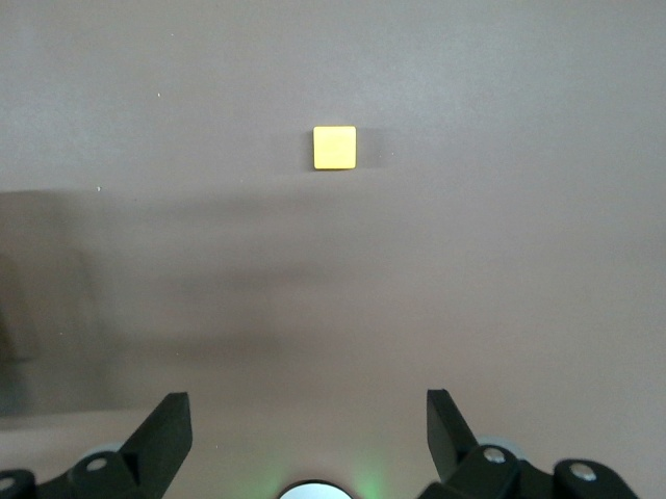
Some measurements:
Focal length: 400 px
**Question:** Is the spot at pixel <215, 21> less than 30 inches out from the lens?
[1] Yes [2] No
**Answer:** [1] Yes

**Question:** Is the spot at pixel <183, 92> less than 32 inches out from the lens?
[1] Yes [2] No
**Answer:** [1] Yes

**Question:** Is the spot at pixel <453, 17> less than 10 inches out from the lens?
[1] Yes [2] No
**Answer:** [2] No

